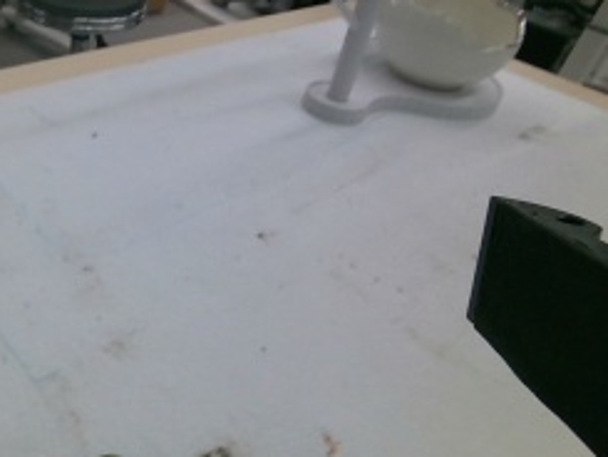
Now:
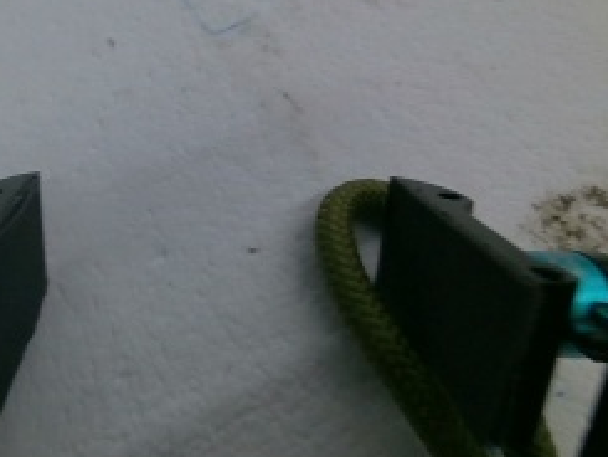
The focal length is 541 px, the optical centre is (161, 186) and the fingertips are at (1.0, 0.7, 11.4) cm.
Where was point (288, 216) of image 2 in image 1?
out of view
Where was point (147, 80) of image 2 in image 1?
[0, 411]
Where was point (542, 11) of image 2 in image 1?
[201, 355]
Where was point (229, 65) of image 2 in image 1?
[44, 399]
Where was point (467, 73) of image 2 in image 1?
[163, 391]
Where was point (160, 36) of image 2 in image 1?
[8, 385]
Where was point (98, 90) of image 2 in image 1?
out of view
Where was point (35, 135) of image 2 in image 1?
out of view
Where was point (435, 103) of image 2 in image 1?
[147, 409]
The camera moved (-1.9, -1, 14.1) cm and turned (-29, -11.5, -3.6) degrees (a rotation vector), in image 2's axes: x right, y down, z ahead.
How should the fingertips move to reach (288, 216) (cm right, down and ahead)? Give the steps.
In image 1: out of view, so can't triangulate
Depth by eye ≈ 11.2 cm
Right of the camera = (x − centre x) × depth ÷ focal length = (288 − 161) × 11.2 ÷ 541 = 2.6 cm
Down from the camera = (y − centre y) × depth ÷ focal length = (216 − 186) × 11.2 ÷ 541 = 0.6 cm
From the fingertips = (right, down, depth) − fingertips = (2.6, 0.6, 11.2) − (1.0, 0.7, 11.4) = (1.6, -0.1, -0.2) cm
Between the fingers? yes
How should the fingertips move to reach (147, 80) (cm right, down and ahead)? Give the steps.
In image 1: (0, 411)
Lens distortion: small
Corrected for the turn = (0, 411) rotated by (29, 11.5, 3.6) degrees = (118, 116)
Parallax in y = 116 − 80 = 36 px
Pixels from centre = 116 − 186 = -70 px
Depth = (focal length × move down − pixels from centre × move ahead) ÷ parallax = (541 × (-1) − (-70) × 14.1) ÷ 36 = (-541 − (-987)) ÷ 36 = 446 ÷ 36 = 12.4 cm
Right of the camera = (x − centre x) × depth ÷ focal length = (147 − 161) × 12.4 ÷ 541 = -0.3 cm
Down from the camera = (y − centre y) × depth ÷ focal length = (80 − 186) × 12.4 ÷ 541 = -2.4 cm
From the fingertips = (right, down, depth) − fingertips = (-0.3, -2.4, 12.4) − (1.0, 0.7, 11.4) = (-1.3, -3.1, 1.0) cm
Between the fingers? no
